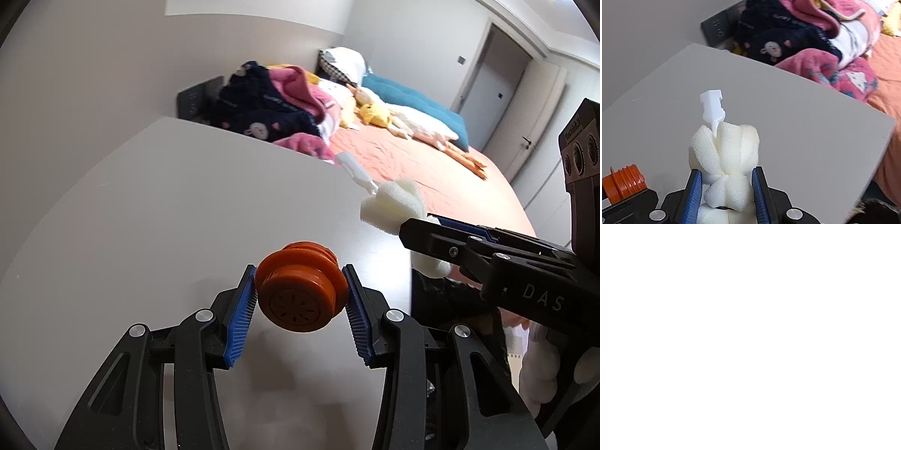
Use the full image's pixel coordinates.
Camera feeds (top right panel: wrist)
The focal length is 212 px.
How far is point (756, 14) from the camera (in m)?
0.480
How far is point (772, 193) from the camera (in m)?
0.094
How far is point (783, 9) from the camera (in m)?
0.441
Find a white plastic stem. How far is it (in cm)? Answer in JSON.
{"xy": [713, 108], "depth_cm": 15.8}
